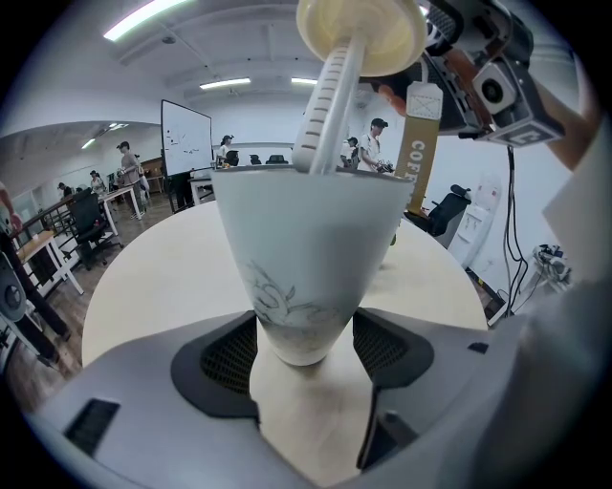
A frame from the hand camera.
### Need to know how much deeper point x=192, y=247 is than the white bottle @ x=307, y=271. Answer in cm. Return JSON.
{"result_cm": 25.0}

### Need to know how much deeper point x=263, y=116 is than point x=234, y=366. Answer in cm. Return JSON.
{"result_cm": 320.1}

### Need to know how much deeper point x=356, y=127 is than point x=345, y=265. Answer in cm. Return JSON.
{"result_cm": 381.1}

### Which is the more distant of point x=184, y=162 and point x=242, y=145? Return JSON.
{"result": "point x=242, y=145"}

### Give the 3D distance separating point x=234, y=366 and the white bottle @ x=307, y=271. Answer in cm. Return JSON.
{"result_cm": 6.7}

